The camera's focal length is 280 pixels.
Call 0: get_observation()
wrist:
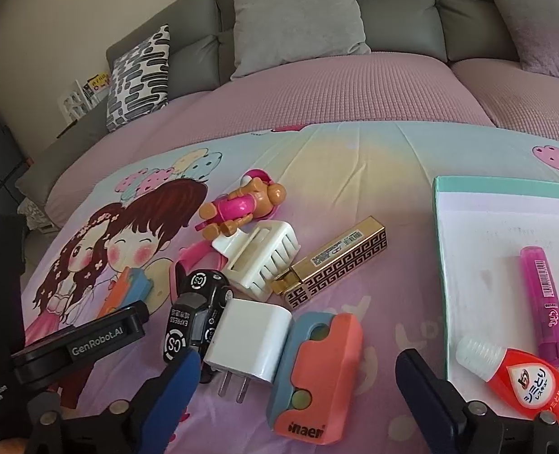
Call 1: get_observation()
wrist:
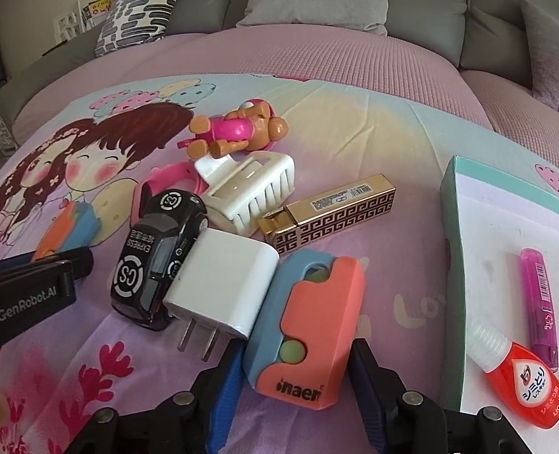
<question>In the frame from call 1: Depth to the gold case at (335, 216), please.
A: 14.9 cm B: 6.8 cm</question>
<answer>A</answer>
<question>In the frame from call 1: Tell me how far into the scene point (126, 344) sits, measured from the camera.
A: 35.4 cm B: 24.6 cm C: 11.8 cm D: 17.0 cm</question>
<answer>C</answer>
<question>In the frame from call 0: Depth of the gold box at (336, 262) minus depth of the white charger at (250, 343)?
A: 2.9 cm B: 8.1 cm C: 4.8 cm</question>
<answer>A</answer>
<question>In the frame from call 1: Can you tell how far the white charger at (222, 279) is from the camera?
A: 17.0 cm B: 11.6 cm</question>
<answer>B</answer>
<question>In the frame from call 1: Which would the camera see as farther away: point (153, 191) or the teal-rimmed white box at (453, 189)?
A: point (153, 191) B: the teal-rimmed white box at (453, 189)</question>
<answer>A</answer>
